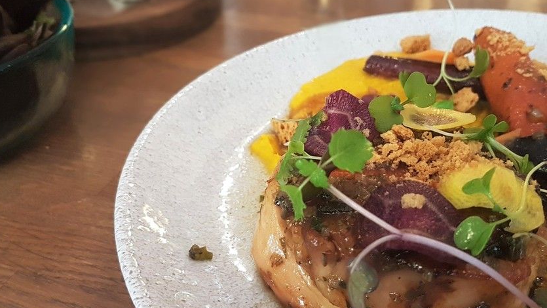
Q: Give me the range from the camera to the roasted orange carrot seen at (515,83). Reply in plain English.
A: 31.1 cm, roughly.
